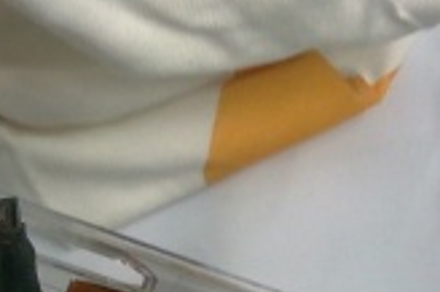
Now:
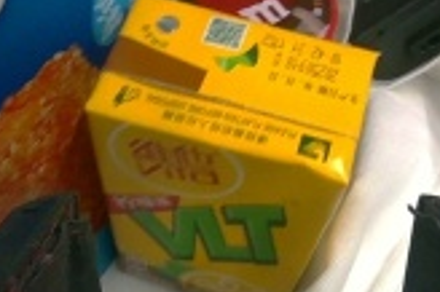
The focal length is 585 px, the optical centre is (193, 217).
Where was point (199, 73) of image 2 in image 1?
out of view
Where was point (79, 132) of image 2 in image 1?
out of view
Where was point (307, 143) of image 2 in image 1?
out of view
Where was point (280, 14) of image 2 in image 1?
out of view
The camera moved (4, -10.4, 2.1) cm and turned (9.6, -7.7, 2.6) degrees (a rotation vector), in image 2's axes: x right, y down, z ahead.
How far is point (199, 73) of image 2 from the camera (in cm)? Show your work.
Same point in image 1: out of view, so can't triangulate
Depth by eye ≈ 14.1 cm
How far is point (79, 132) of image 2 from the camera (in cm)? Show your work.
Same point in image 1: out of view, so can't triangulate
Depth by eye ≈ 16.7 cm
